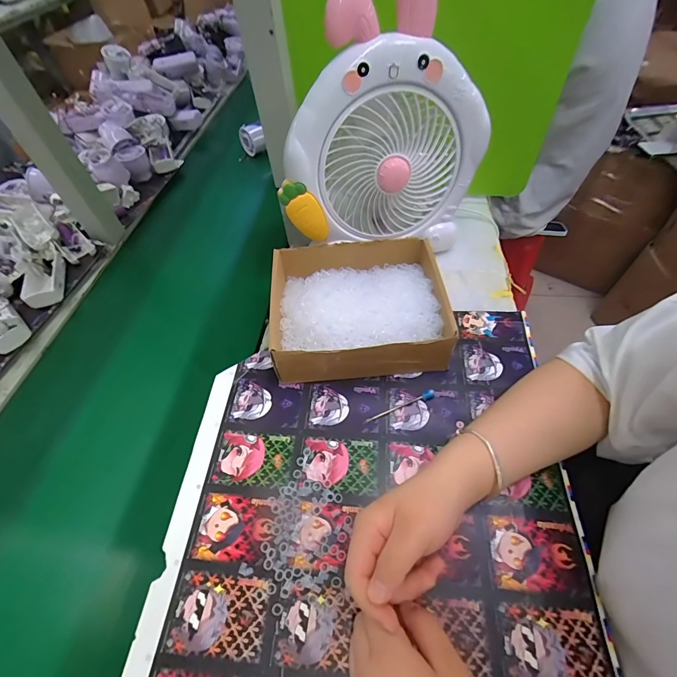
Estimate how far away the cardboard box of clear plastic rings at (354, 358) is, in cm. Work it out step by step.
Edge pixels: (268, 326), (457, 326)
Actual size across the line of sight ≈ 24.5 cm
Apparent size = 457 - 268 = 189 px
Focal length ≈ 360 px
Distance from the camera = focal length × actual size / apparent size = 360 × 24.5 / 189 = 46.7 cm
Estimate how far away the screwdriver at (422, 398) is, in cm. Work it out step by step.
Edge pixels: (366, 423), (434, 391)
Actual size across the line of sight ≈ 8.5 cm
Apparent size = √((434 - 366)² + (423 - 391)²) = 75 px
Distance from the camera = focal length × actual size / apparent size = 360 × 8.5 / 75 = 40.8 cm
